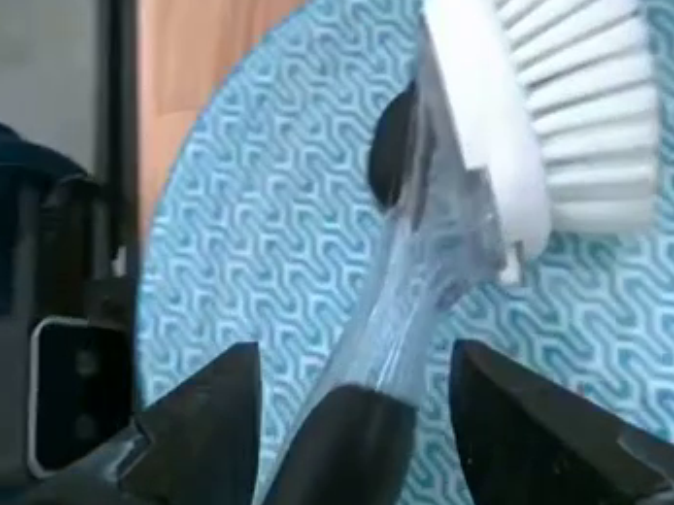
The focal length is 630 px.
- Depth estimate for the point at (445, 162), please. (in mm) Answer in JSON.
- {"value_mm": 147}
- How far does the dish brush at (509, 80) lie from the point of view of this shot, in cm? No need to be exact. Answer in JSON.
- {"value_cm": 14}
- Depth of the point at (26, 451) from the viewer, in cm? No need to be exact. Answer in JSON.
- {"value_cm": 16}
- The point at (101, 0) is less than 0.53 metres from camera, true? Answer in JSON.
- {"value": true}
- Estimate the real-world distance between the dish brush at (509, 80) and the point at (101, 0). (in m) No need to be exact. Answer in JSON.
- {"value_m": 0.17}
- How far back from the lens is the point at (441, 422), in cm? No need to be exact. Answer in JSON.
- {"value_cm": 18}
